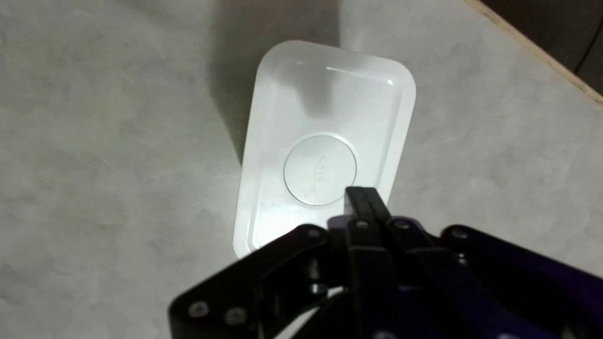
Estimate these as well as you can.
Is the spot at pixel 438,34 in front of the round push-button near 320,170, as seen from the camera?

No.

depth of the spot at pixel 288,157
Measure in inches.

9.0 in.

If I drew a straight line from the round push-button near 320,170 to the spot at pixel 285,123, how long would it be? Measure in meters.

0.040 m.

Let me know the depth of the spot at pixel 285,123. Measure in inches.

8.7 in.

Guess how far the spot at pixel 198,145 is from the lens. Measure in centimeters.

38.2 cm.

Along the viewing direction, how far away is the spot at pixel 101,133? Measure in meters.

0.363 m.

